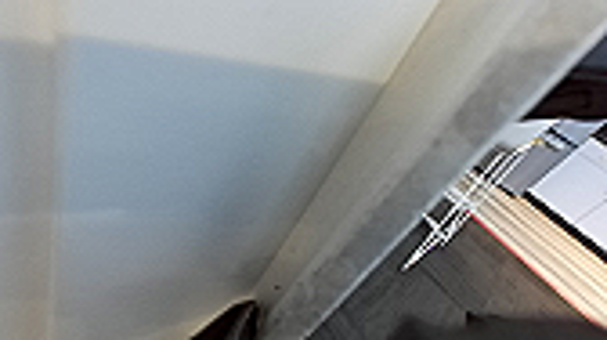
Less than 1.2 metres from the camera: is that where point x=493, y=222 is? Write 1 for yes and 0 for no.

0

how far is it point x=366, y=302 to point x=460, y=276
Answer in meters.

About 0.77 metres.

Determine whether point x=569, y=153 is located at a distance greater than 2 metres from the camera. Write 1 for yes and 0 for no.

1

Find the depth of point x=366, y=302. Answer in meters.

About 1.45 metres.

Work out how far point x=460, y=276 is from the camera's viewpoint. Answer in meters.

About 1.88 metres.

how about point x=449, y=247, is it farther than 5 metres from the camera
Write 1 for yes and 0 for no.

0

